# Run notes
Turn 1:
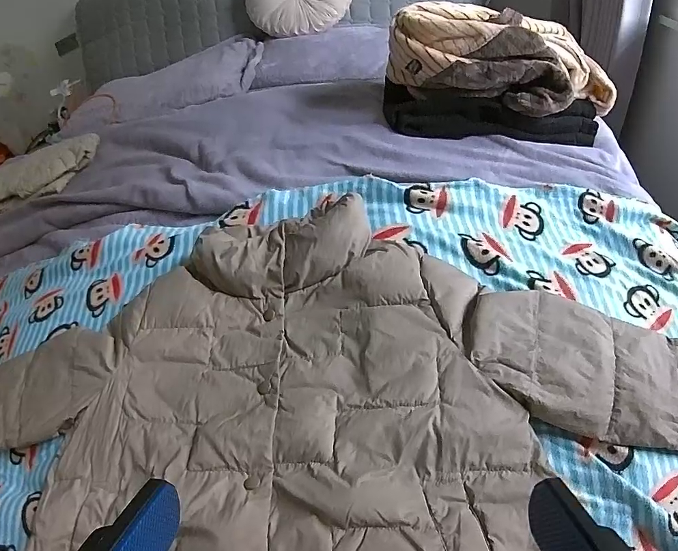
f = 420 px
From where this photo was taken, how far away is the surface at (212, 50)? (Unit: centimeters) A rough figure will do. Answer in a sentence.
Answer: The surface at (212, 50) appears at a camera distance of 142 cm.
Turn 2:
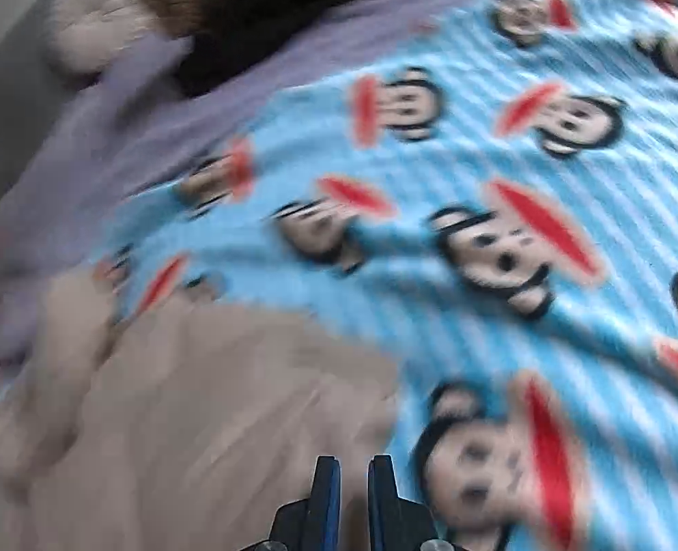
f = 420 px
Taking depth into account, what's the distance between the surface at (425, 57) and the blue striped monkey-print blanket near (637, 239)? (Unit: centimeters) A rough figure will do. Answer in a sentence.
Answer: Going straight from the surface at (425, 57) to the blue striped monkey-print blanket near (637, 239) covers 21 cm.
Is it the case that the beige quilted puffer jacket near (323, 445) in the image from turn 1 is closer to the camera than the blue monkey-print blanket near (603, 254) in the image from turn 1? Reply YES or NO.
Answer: YES
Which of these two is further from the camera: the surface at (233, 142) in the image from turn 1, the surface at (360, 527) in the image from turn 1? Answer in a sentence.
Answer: For the surface at (233, 142) in the image from turn 1 versus the surface at (360, 527) in the image from turn 1, the deeper object is the surface at (233, 142) in the image from turn 1.
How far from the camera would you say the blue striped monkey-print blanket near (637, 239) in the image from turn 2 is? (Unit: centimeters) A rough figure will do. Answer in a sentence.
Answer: The range from the camera to the blue striped monkey-print blanket near (637, 239) in the image from turn 2 is 15 cm.
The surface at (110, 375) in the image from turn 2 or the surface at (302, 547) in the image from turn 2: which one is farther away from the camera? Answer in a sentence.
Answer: Of the surface at (110, 375) in the image from turn 2 and the surface at (302, 547) in the image from turn 2, the one with the larger depth is the surface at (110, 375) in the image from turn 2.
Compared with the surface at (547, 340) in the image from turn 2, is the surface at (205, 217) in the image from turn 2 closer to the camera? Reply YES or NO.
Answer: NO
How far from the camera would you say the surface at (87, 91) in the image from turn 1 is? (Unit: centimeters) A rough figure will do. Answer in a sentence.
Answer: The distance between the lens and the surface at (87, 91) in the image from turn 1 is 158 cm.
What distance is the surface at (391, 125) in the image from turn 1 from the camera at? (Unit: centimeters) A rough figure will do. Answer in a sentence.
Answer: From where the picture was taken, the surface at (391, 125) in the image from turn 1 is about 84 cm away.
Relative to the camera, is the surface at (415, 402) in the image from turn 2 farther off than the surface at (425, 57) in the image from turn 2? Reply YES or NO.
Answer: NO
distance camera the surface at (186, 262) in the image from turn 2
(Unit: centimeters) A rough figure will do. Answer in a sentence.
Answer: The depth of the surface at (186, 262) in the image from turn 2 is 29 cm.
